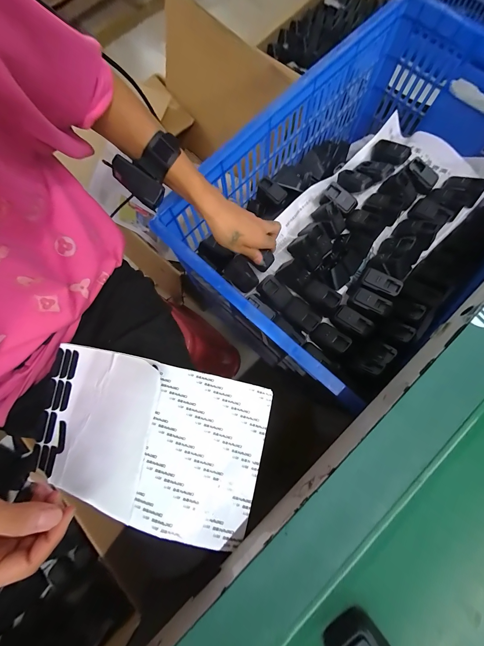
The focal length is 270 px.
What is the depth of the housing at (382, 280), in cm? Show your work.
Edge pixels: (362, 274), (400, 291)
Actual size ≈ 7.1 cm
Size in pixels = √((400 - 362)² + (291 - 274)²) = 42 px
Distance from the camera = focal length × actual size / size in pixels = 270 × 7.1 / 42 = 45.6 cm
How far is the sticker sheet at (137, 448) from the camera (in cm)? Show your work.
Edge pixels: (31, 435), (255, 489)
Actual size ≈ 26.6 cm
Size in pixels = √((255 - 31)² + (489 - 435)²) = 230 px
Distance from the camera = focal length × actual size / size in pixels = 270 × 26.6 / 230 = 31.2 cm
